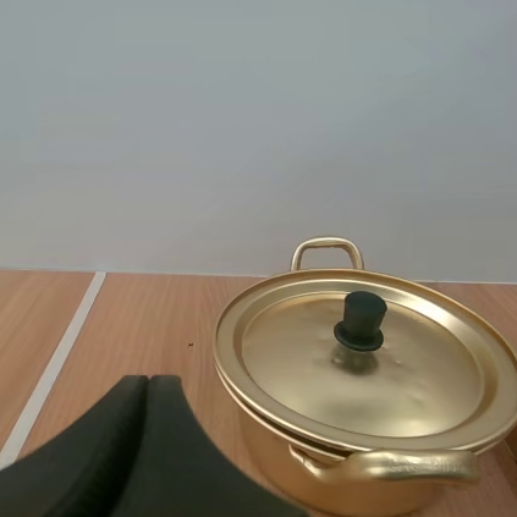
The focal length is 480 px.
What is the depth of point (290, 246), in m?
0.474
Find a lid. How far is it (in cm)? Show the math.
Position in the image: (357, 359)
Edges: (242, 293), (498, 438)
Apparent size = sqrt((498 - 242)**2 + (438 - 293)**2) = 294 px
Real size ~ 16.8 cm
Depth = focal length * real size / apparent size = 480 * 16.8 / 294 = 27.4 cm
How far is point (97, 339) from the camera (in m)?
0.406
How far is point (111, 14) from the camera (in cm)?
37.3
